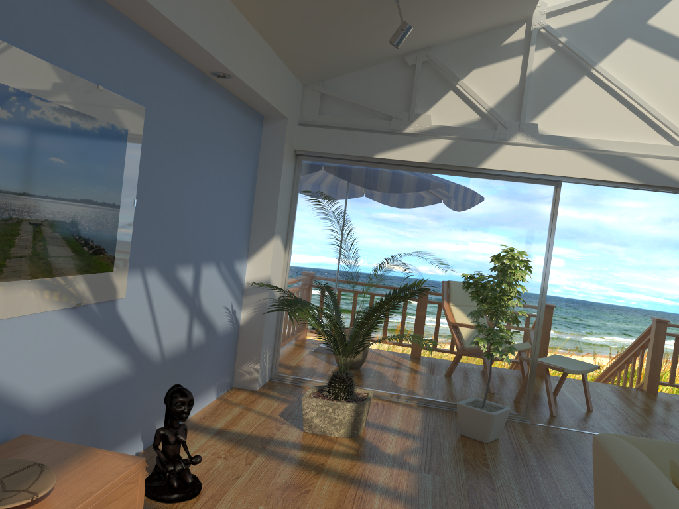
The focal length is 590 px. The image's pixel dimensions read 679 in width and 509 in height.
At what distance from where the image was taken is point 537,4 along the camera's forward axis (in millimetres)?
4659

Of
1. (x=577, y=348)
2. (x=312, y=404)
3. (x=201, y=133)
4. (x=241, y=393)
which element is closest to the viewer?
(x=201, y=133)

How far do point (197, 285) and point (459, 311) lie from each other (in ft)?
7.27

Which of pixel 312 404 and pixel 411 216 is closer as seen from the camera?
pixel 312 404

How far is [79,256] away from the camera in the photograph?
248 cm

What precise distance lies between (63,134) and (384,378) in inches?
135

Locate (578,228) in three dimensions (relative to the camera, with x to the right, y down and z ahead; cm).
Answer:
(444, -49, 1092)

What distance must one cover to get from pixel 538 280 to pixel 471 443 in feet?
4.80

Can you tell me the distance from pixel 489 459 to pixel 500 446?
322mm

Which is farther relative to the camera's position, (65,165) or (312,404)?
(312,404)

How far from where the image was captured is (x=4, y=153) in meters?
1.99

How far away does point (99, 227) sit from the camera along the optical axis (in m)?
2.60

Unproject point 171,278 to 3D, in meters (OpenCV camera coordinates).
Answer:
(-0.97, 0.14, 3.40)

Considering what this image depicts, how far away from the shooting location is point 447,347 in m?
4.91

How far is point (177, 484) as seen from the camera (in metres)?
2.80

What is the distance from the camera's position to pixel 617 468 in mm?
2177

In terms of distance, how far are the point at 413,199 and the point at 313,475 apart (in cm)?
249

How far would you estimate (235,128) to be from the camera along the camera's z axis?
410cm

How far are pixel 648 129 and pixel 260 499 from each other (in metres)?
3.94

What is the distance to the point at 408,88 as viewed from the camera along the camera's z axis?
4.90 m

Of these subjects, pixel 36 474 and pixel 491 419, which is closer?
pixel 36 474

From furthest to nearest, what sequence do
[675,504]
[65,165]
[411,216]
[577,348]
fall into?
[577,348] > [411,216] > [65,165] > [675,504]

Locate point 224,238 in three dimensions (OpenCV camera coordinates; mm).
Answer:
(-816, -110, 4170)
